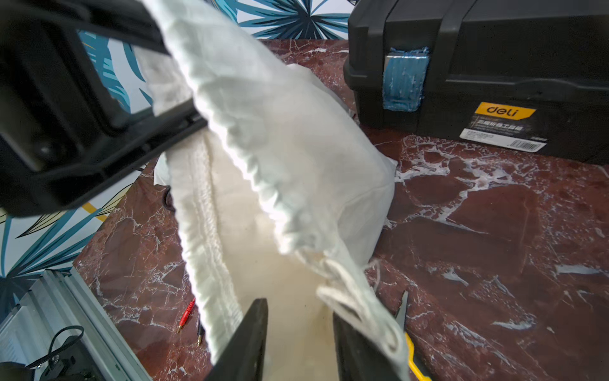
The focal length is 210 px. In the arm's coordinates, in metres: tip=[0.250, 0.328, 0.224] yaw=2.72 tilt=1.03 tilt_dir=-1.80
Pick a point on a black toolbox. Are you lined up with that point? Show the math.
Black toolbox: pixel (517, 86)
Spot straight below the gripper: (349, 319)
Offset right in the image ~ 0.201 m
Offset up in the image ~ 0.192 m
Image right, in the arm's axes = (cos(yaw), sin(yaw)) = (cos(2.72), sin(2.72)) = (-0.912, 0.409)
Image up, in the arm's axes = (-sin(yaw), cos(yaw)) = (-0.409, -0.912)
Move = offset right * image right + offset up * image up = 0.201 * (-0.912, 0.409) + 0.192 * (-0.409, -0.912) = (-0.262, -0.093) m
Target = tip + move = (0.250, 0.328) + (-0.262, -0.093) = (-0.012, 0.235) m
Length of the move = sqrt((-0.262)**2 + (-0.093)**2) = 0.278 m
Lined up (within 0.02 m)? 0.278 >= 0.02, so no
